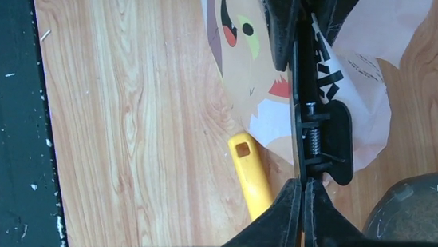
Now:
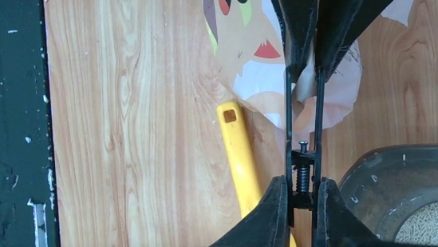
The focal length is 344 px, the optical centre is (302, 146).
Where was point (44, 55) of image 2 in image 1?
[44, 97]
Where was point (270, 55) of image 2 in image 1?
[286, 93]
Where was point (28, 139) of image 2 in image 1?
[34, 186]
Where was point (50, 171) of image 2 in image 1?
[59, 218]
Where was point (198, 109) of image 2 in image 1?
[208, 143]
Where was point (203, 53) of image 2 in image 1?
[209, 82]
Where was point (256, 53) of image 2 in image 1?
[270, 91]
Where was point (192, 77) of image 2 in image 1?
[200, 109]
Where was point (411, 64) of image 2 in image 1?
[434, 77]
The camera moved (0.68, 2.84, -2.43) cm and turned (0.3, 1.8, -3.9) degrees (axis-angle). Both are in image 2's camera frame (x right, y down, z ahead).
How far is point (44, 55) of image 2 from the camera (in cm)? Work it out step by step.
In image 1: (44, 97)
Lens distortion: small
With the camera's turn undone = (44, 97) rotated by (-0.3, -1.8, 3.9) degrees = (31, 79)
Shift in y = 79 − 55 = 24 px
Pixels from centre = 79 − 146 = -67 px
Depth = (focal length × move down − pixels from centre × move ahead) ÷ shift = (344 × 2.84 − (-67) × (-2.43)) ÷ 24 = (976.96 − 162.81) ÷ 24 = 814.15 ÷ 24 = 33.9 cm
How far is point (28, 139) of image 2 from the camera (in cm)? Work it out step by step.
In image 1: (34, 186)
Lens distortion: small
With the camera's turn undone = (34, 186) rotated by (-0.3, -1.8, 3.9) degrees = (14, 170)
Shift in y = 170 − 139 = 31 px
Pixels from centre = 170 − 146 = 24 px
Depth = (focal length × move down − pixels from centre × move ahead) ÷ shift = (344 × 2.84 − 24 × (-2.43)) ÷ 31 = (976.96 − (-58.32)) ÷ 31 = 1035.28 ÷ 31 = 33.4 cm
